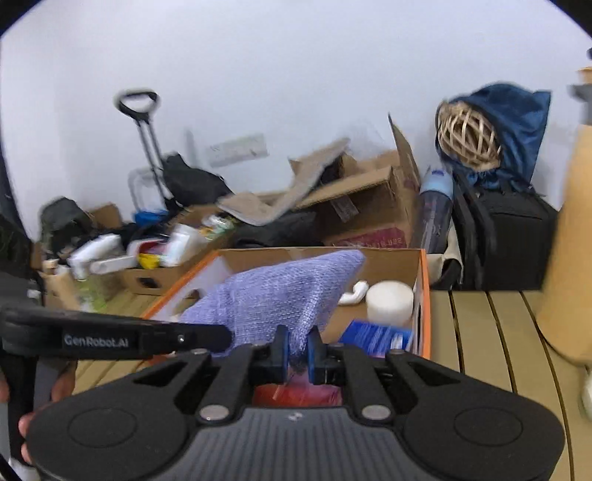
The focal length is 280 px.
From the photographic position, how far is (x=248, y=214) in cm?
55.0

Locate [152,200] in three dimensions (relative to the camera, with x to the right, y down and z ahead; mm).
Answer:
(-680, -315, 1146)

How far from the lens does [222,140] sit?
2.994ft

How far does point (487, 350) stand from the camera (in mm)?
241

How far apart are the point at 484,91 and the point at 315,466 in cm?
81.3

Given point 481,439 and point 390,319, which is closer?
point 481,439

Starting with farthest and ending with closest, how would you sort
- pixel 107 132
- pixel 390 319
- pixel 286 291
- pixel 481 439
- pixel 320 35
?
1. pixel 107 132
2. pixel 320 35
3. pixel 390 319
4. pixel 286 291
5. pixel 481 439

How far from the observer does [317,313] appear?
0.144 meters

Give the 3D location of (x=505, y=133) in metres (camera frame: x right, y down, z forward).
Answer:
(0.497, -0.319, 0.457)

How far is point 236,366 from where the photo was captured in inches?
3.04

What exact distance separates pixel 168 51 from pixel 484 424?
49.51 inches

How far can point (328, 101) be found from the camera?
739 millimetres

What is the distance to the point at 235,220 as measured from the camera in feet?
1.964

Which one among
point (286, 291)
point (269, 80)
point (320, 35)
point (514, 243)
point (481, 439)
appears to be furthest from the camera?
point (269, 80)

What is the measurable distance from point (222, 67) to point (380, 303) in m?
0.938

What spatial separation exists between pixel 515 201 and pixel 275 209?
0.527m

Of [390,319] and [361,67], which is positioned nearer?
[390,319]

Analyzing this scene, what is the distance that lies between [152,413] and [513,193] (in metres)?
0.721

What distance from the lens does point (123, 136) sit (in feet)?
3.291

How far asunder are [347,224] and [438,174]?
209 mm

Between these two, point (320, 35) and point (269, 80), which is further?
point (269, 80)

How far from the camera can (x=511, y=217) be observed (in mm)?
416

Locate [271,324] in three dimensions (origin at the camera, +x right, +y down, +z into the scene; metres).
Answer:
(-0.015, 0.032, 0.152)
